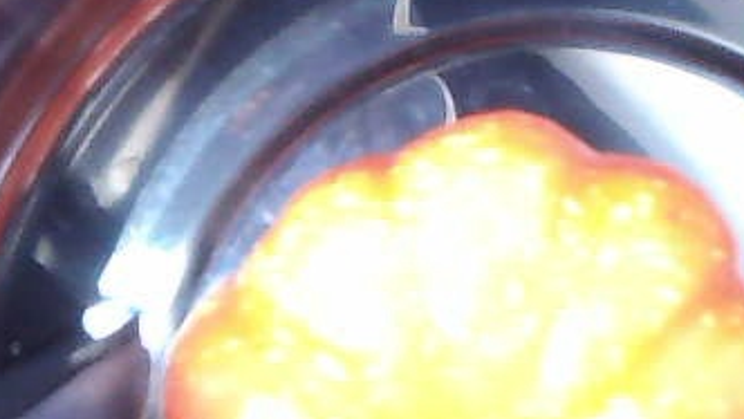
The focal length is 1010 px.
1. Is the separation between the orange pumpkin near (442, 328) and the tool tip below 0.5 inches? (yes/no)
No.
